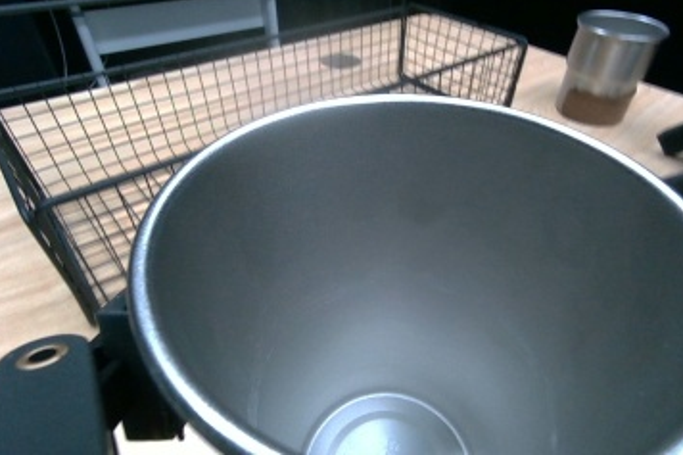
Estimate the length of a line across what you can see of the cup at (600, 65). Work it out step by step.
Actual size: about 6.5 cm
Edges: (569, 57), (641, 76)
Apparent size = sqrt((641 - 569)^2 + (76 - 57)^2) = 74 px
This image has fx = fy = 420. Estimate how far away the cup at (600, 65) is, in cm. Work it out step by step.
Depth = focal length * actual size / apparent size = 420 * 6.5 / 74 = 36.9 cm
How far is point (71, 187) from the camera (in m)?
0.306
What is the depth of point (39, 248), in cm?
25.9
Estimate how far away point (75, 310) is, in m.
0.227
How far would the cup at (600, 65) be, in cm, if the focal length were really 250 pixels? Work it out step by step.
Depth = focal length * actual size / apparent size = 250 * 6.5 / 74 = 22.0 cm
